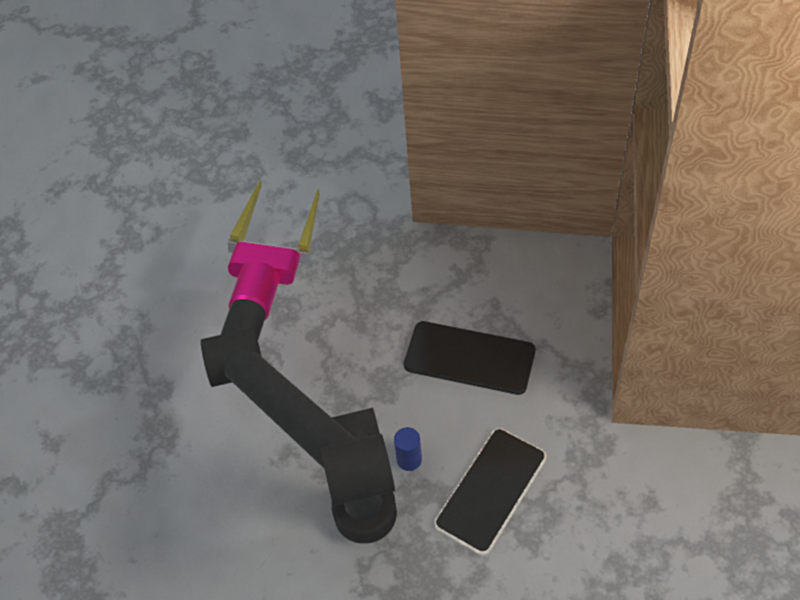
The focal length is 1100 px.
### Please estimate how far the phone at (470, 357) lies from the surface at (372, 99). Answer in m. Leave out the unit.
0.48

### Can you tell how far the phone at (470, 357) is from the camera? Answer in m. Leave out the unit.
1.37

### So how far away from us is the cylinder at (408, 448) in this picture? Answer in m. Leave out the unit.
1.26

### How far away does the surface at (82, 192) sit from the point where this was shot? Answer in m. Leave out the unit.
1.58

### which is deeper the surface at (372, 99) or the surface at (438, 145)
surface at (372, 99)

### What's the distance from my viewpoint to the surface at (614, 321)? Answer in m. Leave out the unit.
1.38

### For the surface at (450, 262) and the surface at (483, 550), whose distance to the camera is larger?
surface at (450, 262)

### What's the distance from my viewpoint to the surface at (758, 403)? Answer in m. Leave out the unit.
1.25

